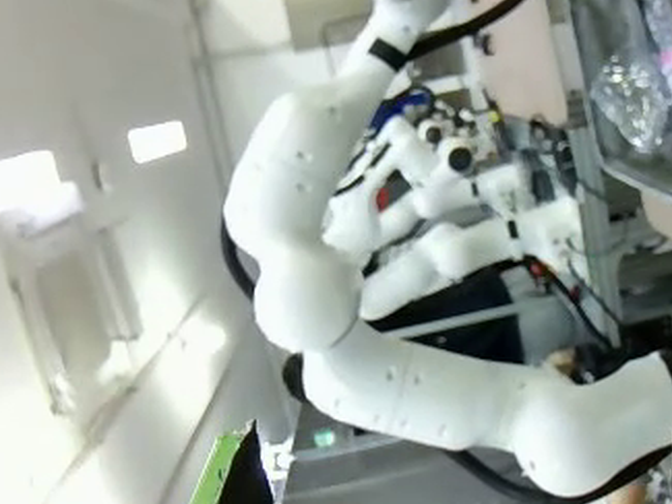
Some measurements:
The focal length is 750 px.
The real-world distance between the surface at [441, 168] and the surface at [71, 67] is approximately 235 cm.
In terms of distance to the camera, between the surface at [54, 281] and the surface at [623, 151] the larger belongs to the surface at [54, 281].
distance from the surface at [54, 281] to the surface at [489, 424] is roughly 247 cm
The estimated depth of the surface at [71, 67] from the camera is 349 cm.
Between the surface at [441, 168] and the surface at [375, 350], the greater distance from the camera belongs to the surface at [441, 168].
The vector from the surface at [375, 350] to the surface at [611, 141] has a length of 37 cm.
